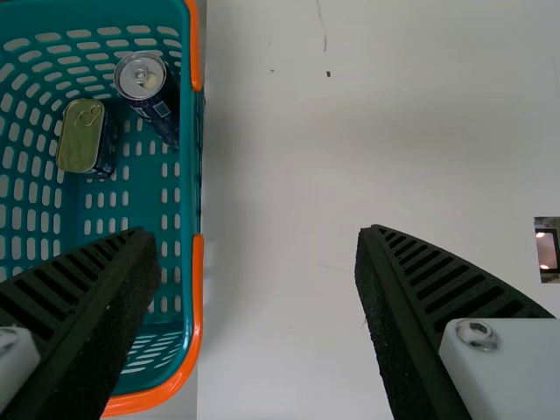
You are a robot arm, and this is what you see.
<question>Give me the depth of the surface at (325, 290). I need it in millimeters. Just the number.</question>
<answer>312</answer>
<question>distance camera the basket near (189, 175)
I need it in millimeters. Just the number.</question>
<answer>270</answer>
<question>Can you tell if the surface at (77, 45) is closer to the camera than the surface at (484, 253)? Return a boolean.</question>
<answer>False</answer>
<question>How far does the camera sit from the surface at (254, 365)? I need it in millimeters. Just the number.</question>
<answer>303</answer>
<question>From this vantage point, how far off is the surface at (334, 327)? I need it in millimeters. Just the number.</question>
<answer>305</answer>
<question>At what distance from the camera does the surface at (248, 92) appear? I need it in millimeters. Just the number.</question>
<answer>349</answer>
